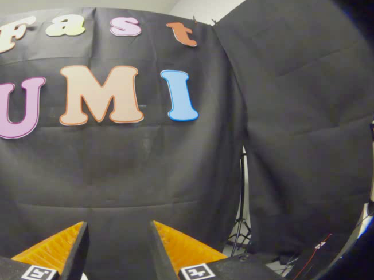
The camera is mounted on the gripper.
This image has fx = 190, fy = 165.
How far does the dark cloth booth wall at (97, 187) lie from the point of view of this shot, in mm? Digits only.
571
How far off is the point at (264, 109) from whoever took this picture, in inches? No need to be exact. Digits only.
35
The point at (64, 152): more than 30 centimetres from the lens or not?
yes
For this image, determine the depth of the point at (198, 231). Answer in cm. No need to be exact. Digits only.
75
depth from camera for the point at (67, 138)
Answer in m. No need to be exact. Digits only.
0.55
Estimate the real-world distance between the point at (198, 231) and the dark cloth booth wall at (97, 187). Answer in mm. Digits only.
507
